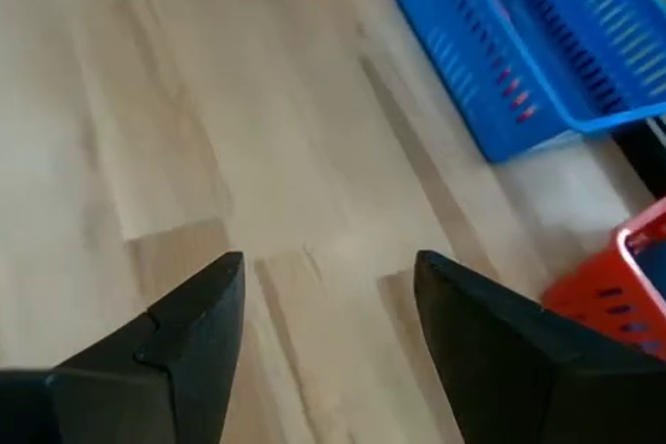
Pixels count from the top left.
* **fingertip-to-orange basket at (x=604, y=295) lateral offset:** 107mm right.
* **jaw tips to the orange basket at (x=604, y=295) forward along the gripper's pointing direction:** 50mm.
